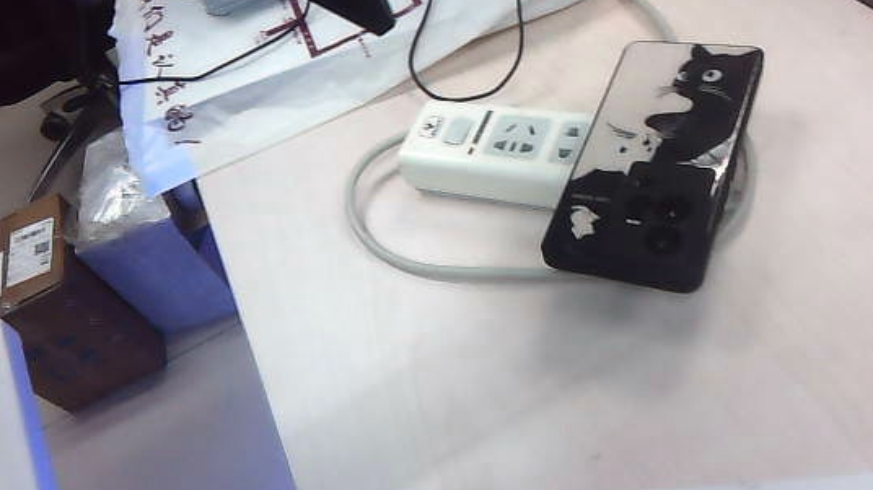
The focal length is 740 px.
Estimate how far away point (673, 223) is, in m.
0.36
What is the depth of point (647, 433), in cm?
35.2
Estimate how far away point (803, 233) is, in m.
0.40
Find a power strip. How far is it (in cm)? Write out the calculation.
Position in the image: (492, 152)
Edges: (484, 199), (499, 106)
Size in pixels = √((499 − 484)² + (199 − 106)²) = 94 px
Physical size ≈ 6.1 cm
Depth = focal length × physical size / size in pixels = 740 × 6.1 / 94 = 48.0 cm
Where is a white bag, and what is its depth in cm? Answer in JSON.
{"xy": [311, 75], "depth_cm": 57.2}
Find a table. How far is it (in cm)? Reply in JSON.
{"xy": [833, 339], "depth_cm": 35.7}
